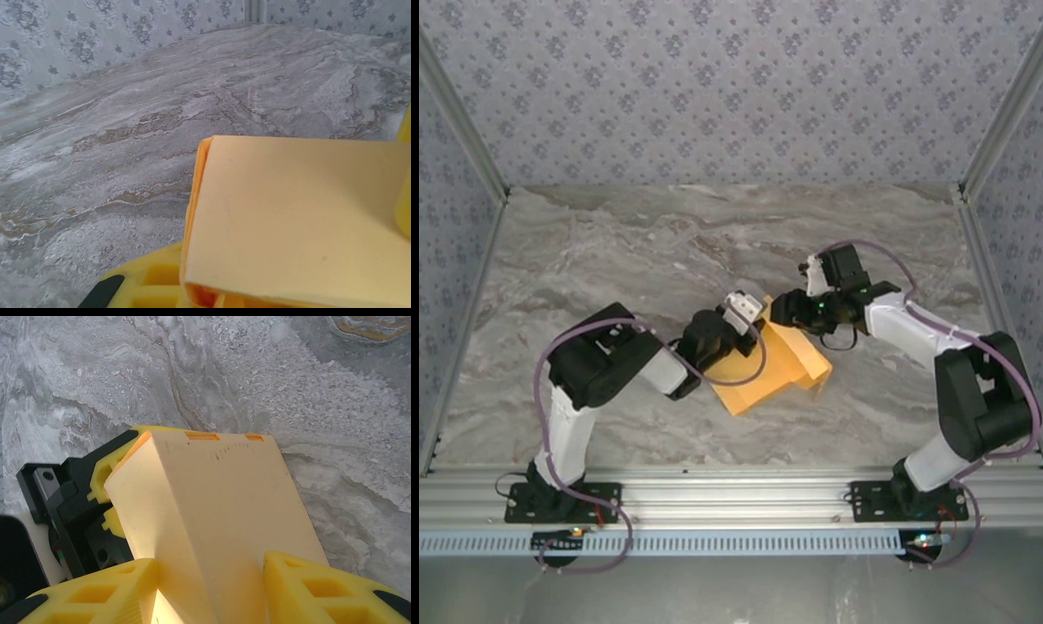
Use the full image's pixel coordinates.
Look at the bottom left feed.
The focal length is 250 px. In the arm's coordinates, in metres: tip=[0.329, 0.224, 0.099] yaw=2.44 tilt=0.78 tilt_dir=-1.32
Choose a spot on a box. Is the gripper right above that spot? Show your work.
Box: pixel (217, 508)
Going straight down, the gripper lands at: (209, 564)
Offset right in the picture ≈ 0.003 m
Offset up in the picture ≈ 0.022 m
Picture right, in the arm's axes = (cos(yaw), sin(yaw)) = (cos(2.44), sin(2.44)) = (-0.764, 0.645)
Picture up, in the arm's axes = (-sin(yaw), cos(yaw)) = (-0.645, -0.764)
Move = offset right × picture right + offset up × picture up = 0.003 × (-0.764, 0.645) + 0.022 × (-0.645, -0.764) = (-0.016, -0.015) m
Target = tip + move = (0.329, 0.224) + (-0.016, -0.015) = (0.313, 0.209) m
Length of the move = √((-0.016)² + (-0.015)²) = 0.022 m
Lined up (within 0.02 m)? 0.022 ≥ 0.02, so no
